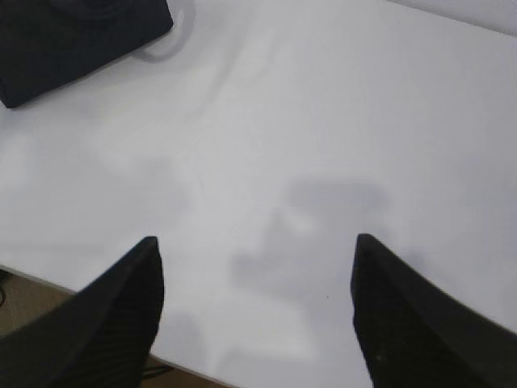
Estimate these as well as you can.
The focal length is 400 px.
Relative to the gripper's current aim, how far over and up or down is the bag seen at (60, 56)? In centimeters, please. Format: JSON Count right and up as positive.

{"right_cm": -20.0, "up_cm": 1.7}

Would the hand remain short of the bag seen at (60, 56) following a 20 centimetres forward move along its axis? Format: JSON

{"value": true}

